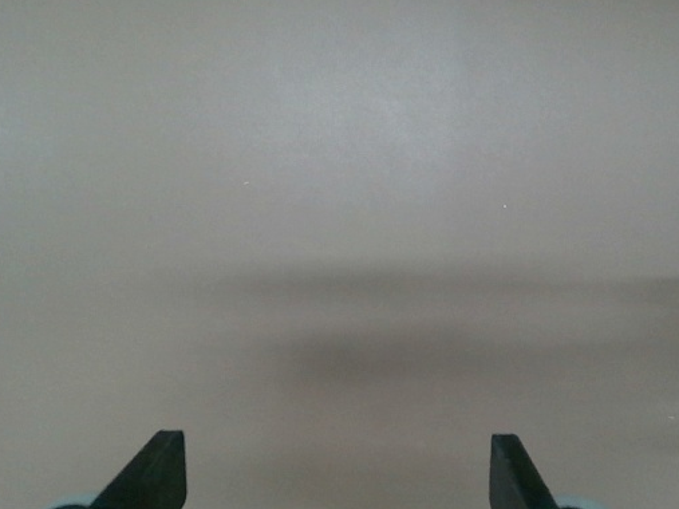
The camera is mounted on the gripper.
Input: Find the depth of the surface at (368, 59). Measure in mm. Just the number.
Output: 528
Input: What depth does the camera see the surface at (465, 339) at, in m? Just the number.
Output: 0.566
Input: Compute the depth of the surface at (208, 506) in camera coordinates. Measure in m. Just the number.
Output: 0.619
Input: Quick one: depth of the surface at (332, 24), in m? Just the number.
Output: 0.525
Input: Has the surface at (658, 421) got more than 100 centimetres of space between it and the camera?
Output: No
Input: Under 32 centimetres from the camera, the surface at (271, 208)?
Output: No
